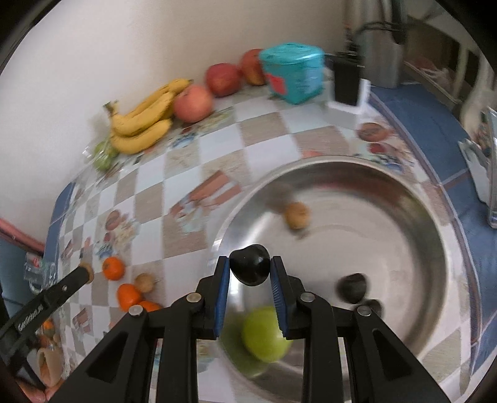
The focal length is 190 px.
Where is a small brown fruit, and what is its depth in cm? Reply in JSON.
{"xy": [297, 215], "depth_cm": 17.0}
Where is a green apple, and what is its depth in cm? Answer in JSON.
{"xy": [266, 334], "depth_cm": 12.6}
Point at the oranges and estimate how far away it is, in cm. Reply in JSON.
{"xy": [129, 295], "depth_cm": 18.0}
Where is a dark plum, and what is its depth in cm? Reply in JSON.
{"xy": [250, 268], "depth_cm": 11.8}
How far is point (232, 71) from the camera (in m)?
0.287
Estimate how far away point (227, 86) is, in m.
0.300
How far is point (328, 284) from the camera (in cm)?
15.6
